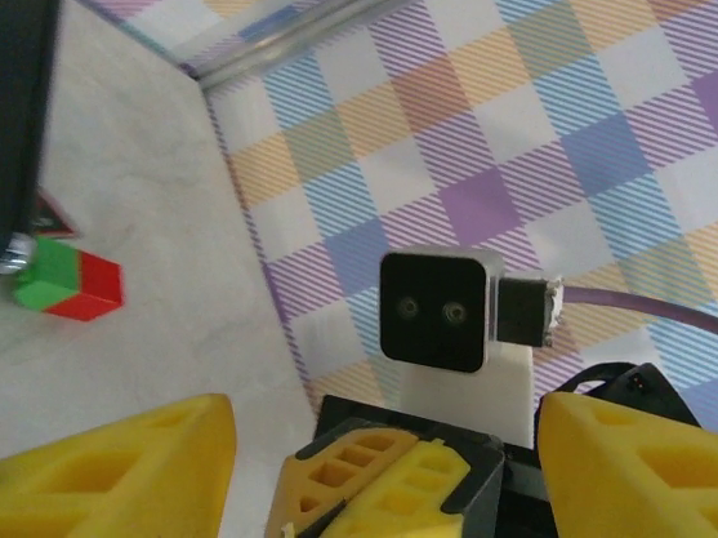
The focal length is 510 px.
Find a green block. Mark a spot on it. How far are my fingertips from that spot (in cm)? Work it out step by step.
Where the fingertips would meet: pixel (386, 421), depth: about 9.3 cm
Green block: pixel (49, 280), depth: about 29.4 cm
Forward = object depth - fingertip depth = 29.4 - 9.3 = 20.1 cm
Right of the fingertips: about -19.5 cm
Down from the fingertips: about -0.6 cm
Total distance = sqrt(forward^2 + right^2 + down^2) = sqrt(20.1^2 + (-19.5)^2 + (-0.6)^2) = 28.0 cm
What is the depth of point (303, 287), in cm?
72.3
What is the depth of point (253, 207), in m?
0.749
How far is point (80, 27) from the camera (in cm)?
48.4
